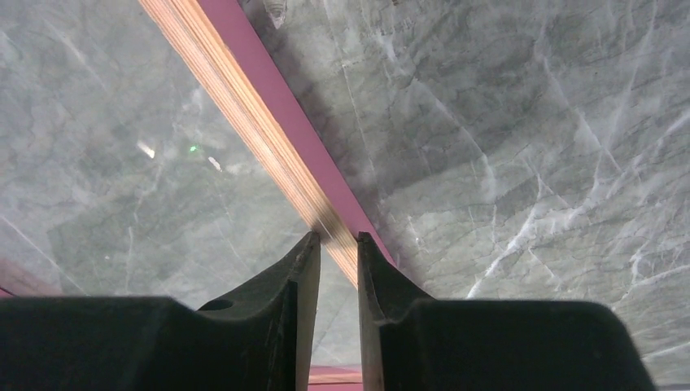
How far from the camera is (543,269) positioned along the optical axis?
17.7 cm

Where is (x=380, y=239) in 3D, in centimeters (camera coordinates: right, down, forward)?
(1.5, 2.3, 17.7)

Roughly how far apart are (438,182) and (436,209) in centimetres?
1.6

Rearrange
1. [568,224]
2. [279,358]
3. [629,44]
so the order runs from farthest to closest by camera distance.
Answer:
[568,224] > [629,44] > [279,358]

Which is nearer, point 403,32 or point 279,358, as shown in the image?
point 279,358

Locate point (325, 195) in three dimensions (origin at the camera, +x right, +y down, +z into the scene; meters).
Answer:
(-0.010, 0.001, 0.135)

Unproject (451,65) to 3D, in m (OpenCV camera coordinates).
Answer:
(0.033, -0.042, 0.115)

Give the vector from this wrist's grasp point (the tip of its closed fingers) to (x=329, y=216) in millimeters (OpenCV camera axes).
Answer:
(-3, -10, -8)

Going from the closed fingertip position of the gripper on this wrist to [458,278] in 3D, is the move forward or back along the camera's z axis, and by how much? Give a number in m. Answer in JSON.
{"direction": "forward", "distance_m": 0.041}

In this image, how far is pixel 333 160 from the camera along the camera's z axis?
0.148m

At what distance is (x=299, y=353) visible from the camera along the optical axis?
8.4cm

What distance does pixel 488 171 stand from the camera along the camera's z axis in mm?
141

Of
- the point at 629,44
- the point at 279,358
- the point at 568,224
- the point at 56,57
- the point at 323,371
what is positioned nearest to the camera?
the point at 279,358

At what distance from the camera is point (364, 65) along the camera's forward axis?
0.119 m

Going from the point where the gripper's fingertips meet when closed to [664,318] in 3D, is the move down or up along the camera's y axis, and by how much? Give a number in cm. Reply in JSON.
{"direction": "down", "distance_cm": 4.9}

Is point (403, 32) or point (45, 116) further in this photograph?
point (45, 116)

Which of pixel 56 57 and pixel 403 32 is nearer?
pixel 403 32

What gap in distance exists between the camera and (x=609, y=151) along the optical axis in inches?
5.03

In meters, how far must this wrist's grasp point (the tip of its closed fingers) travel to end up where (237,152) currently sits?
0.057

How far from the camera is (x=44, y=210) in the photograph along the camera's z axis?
0.655 feet

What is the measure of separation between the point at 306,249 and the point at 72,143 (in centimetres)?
12.9

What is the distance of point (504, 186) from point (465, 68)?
5.5 centimetres

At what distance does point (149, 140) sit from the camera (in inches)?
6.04

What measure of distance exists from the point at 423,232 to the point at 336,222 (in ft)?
0.162

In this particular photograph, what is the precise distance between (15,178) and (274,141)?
16.4 centimetres

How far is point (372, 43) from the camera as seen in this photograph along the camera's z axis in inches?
4.48

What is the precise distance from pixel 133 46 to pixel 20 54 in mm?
48
